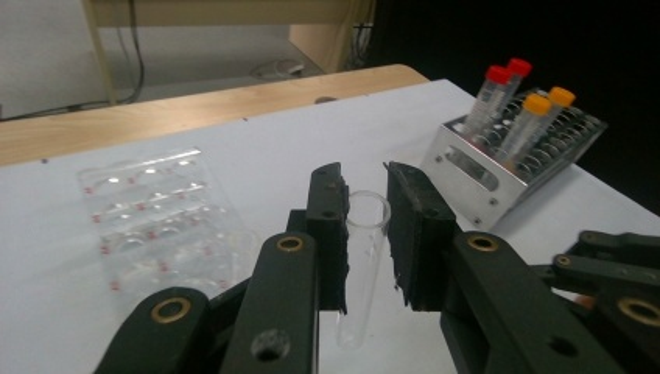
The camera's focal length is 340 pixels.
Prompt: Can you tell how far pixel 274,222 is from the camera, in millimetres? Roughly is fine. Spell it out.
Response: three hundred ten millimetres

Prompt: Pixel 229,284 further away than pixel 643,108? Write 1 for yes and 0 for no.
Response: 0

Prompt: Is it the case that pixel 438,306 lies farther from the camera than pixel 308,122? Write 1 for yes and 0 for no.
Response: 0

Prompt: Report the depth value at pixel 228,17. Give it in millimetres. Roughly is fine. Spell it out.
Response: one thousand four hundred twenty-seven millimetres

Prompt: what depth is pixel 403,35 at
Give it in millimetres. Roughly is fine. Spell it out.
Response: one thousand three hundred eighty-two millimetres

Prompt: what is distance between pixel 643,108 and pixel 228,17
Give it in millimetres. Roughly is fine. Spell it out.
Response: one thousand four hundred forty-three millimetres

